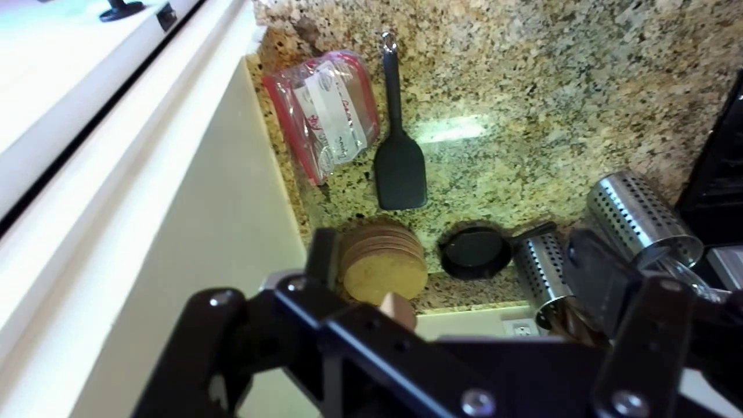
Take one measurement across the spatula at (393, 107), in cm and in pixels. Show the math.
Physical size: about 33.1 cm
Opposite edges: (387, 31), (403, 210)
Size in pixels = sqrt((403 - 387)^2 + (210 - 31)^2) = 180 px
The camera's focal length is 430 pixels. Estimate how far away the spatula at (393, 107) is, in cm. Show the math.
Depth = focal length * physical size / size in pixels = 430 * 33.1 / 180 = 79.1 cm
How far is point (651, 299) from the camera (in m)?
0.11
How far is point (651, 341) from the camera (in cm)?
8.8
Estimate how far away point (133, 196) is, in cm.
35.6
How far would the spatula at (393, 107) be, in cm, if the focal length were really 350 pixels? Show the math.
Depth = focal length * physical size / size in pixels = 350 * 33.1 / 180 = 64.4 cm
